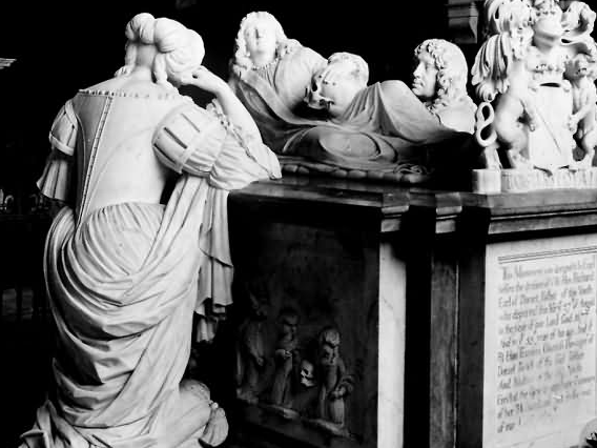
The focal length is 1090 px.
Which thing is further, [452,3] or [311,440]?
[452,3]

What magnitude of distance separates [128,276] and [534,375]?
1.45 metres

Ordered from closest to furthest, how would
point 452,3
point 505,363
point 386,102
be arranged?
point 505,363, point 386,102, point 452,3

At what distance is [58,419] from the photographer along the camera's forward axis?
156 inches

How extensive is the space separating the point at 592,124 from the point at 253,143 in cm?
127

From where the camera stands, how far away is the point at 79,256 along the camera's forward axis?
3876mm

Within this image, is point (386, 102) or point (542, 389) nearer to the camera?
point (542, 389)

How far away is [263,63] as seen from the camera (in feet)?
17.3

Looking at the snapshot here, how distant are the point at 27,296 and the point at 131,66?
19.3 ft

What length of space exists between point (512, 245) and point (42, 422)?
70.9 inches

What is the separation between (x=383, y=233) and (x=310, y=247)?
14.7 inches

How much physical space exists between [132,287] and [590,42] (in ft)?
6.04

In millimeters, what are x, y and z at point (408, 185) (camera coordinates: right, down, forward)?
(407, -142, 4043)

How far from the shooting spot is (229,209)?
163 inches

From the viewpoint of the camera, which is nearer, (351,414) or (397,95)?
(351,414)

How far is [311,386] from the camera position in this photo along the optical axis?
12.7 ft

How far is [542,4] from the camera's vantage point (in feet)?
12.4

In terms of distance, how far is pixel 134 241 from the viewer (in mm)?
3897

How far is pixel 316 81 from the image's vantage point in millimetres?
4949

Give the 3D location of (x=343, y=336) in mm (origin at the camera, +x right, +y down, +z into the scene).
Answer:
(153, 382, 3731)

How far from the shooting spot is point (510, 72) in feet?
12.2

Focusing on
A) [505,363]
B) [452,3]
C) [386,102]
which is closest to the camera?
[505,363]

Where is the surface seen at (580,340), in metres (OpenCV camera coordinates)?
(1.01, 0.41, 3.88)
